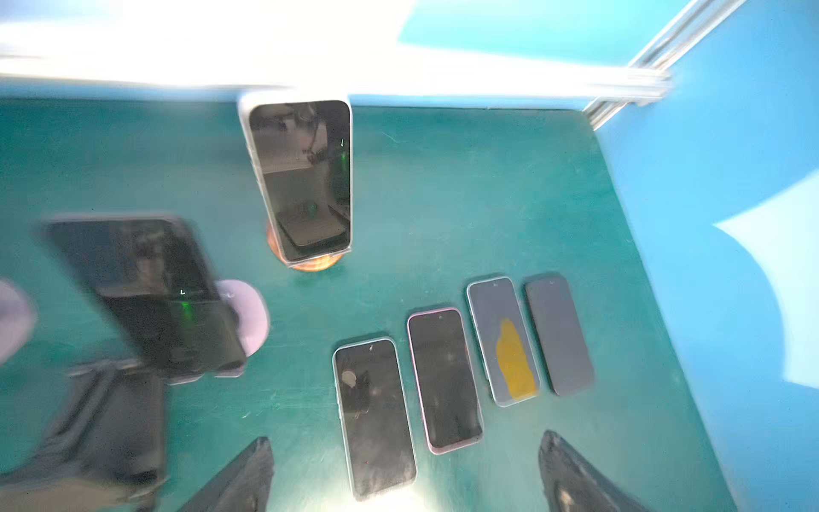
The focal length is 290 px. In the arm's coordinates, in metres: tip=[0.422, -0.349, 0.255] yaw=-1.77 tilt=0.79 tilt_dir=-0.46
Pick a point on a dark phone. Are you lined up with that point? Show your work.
Dark phone: at (450, 408)
Where the gripper would land if lowered vertically: (344, 398)
Offset right in the picture: about 0.124 m
Offset up in the picture: about -0.013 m
Picture right, in the arm's axes = (cos(yaw), sin(yaw)) = (cos(-1.77), sin(-1.77)) = (-0.198, -0.980)
Picture up, in the arm's axes = (-sin(yaw), cos(yaw)) = (0.980, -0.198)
Move = offset right * picture right + offset up * picture up = 0.124 * (-0.198, -0.980) + (-0.013) * (0.980, -0.198) = (-0.037, -0.119) m
New position = tip + move = (0.422, -0.349) + (-0.037, -0.119) = (0.385, -0.468) m
Length of the move = sqrt((-0.037)^2 + (-0.119)^2) = 0.125 m
Lined up (within 0.02 m)? 0.125 >= 0.02, so no
